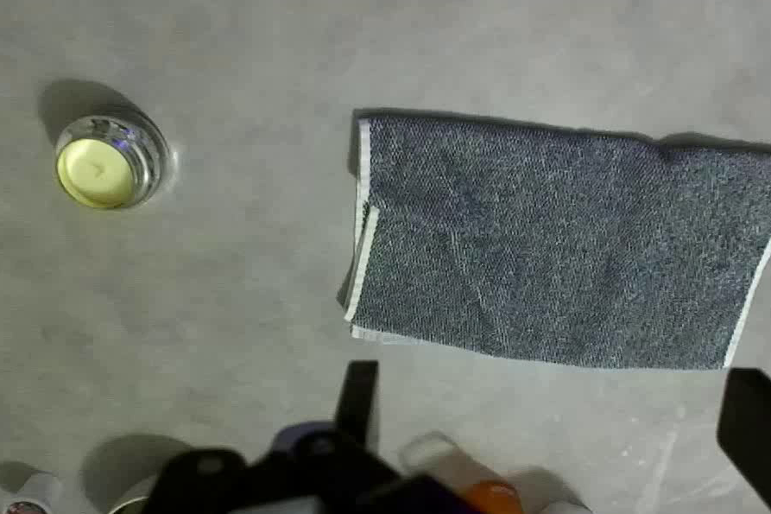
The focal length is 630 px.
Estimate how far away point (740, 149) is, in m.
0.588
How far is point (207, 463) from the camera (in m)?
0.105
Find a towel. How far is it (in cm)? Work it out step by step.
Position in the image: (563, 244)
Opposite edges: (355, 223), (763, 268)
Apparent size = sqrt((763 - 355)^2 + (268 - 223)^2) = 410 px
True size: about 41.7 cm
Depth = focal length * true size / apparent size = 630 * 41.7 / 410 = 64.1 cm
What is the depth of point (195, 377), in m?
0.657
